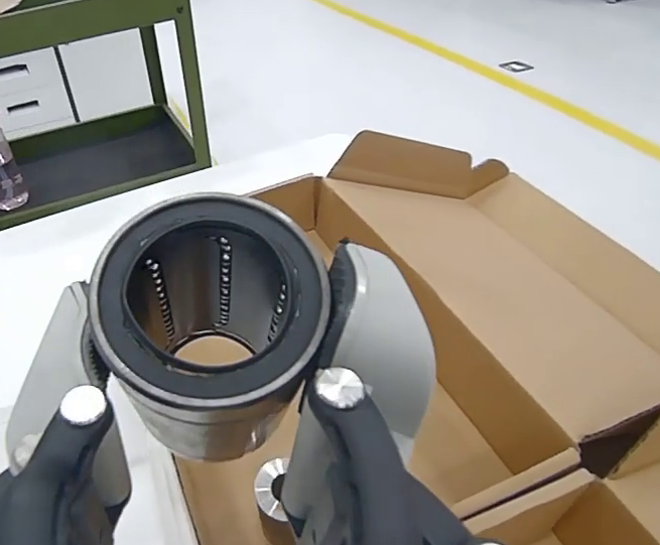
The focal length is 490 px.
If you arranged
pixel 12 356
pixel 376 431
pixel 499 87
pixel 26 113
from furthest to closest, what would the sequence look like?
pixel 499 87 > pixel 26 113 > pixel 12 356 > pixel 376 431

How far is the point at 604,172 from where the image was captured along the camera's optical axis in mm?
1757

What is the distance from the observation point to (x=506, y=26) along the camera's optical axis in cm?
290.5

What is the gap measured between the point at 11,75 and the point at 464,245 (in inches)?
73.96

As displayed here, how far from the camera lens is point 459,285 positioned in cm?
39.1

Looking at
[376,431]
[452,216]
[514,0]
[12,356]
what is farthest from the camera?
[514,0]

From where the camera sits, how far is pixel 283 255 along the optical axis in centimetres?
11.6

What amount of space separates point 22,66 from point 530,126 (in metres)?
1.935

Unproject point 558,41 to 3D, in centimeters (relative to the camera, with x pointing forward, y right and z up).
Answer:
(271.0, 115.1, 117.7)

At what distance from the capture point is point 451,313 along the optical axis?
14.22 inches

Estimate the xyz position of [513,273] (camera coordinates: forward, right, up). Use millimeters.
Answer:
(454, 154, -2)

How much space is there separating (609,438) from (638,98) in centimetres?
236.0

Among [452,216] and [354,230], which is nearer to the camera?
[354,230]

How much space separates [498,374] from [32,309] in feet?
1.398

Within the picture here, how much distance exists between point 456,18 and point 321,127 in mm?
1595

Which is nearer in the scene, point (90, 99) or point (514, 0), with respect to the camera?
point (90, 99)

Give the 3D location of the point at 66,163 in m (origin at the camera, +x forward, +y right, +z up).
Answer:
(0.992, -0.593, 0.245)

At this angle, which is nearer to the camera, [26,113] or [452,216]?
[452,216]

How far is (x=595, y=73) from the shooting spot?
94.84 inches

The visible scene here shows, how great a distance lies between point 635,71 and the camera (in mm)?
2430

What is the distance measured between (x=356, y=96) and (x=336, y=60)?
0.457 meters

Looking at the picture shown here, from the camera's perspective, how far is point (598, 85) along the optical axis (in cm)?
229.7

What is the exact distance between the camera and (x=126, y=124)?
3.606 ft
